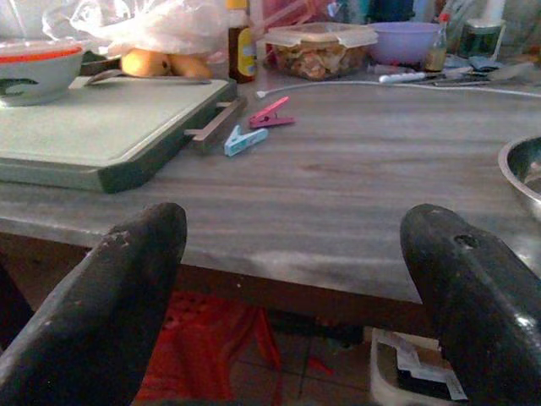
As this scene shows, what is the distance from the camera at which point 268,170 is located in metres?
0.272

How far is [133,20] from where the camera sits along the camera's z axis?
1.472 feet

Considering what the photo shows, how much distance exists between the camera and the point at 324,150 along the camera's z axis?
0.296 metres

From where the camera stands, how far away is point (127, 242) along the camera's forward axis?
7.1 cm

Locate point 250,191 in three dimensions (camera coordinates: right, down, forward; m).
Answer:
(-0.017, -0.007, 0.246)

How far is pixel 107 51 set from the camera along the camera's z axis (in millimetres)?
480

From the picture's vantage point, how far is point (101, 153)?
0.259 meters

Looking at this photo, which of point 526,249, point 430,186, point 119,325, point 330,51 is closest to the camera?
point 119,325

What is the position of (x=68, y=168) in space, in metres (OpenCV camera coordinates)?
(-0.150, -0.024, 0.250)

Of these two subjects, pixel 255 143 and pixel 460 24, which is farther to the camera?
pixel 460 24

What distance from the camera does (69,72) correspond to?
390 millimetres

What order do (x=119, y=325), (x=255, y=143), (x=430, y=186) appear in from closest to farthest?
(x=119, y=325) < (x=430, y=186) < (x=255, y=143)

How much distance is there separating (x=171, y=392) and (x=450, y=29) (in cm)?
72.4

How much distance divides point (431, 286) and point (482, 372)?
0.021 meters

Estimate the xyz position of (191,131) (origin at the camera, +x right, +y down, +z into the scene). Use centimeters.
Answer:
(-7.6, -6.4, 31.6)

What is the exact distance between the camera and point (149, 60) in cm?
47.3

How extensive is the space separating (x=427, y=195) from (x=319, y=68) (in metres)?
0.338

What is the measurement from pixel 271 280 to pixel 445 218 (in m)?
0.125

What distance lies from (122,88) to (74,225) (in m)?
0.249

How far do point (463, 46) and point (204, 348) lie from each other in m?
0.607

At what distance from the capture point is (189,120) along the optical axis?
326mm

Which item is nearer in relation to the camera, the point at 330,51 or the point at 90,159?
the point at 90,159

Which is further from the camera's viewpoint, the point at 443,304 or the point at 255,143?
the point at 255,143
